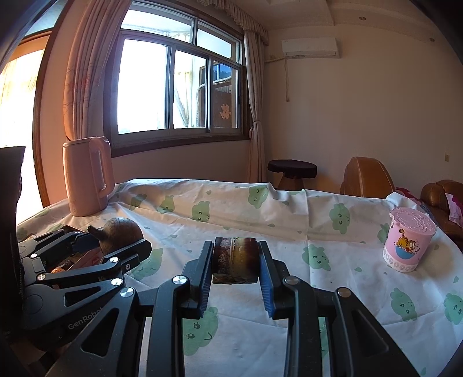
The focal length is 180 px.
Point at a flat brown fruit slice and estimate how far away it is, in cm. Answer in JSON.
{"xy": [236, 258], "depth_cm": 10.3}
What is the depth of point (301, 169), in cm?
184.1
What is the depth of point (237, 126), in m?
2.191
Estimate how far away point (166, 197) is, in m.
0.410
